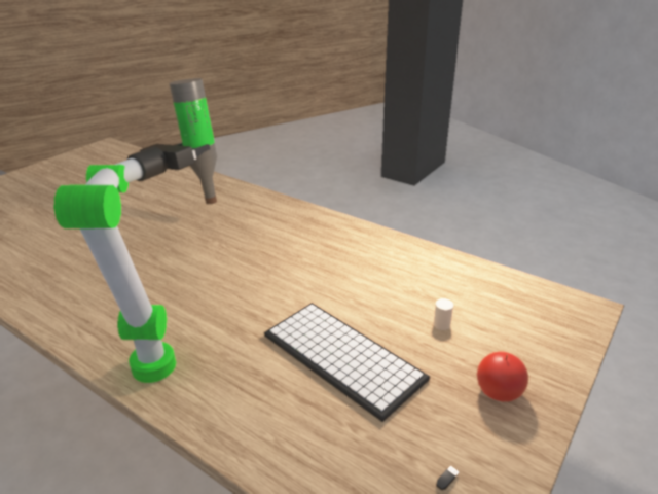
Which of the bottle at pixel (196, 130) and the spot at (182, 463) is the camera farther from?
The spot at (182, 463).
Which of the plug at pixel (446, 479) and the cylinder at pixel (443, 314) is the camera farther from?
The cylinder.
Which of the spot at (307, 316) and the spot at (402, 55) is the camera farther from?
The spot at (402, 55).
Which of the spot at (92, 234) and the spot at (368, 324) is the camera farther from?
The spot at (368, 324).
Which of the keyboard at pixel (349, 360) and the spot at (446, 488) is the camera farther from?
The keyboard at pixel (349, 360).
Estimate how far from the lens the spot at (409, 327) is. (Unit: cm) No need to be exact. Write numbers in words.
One hundred seven centimetres.
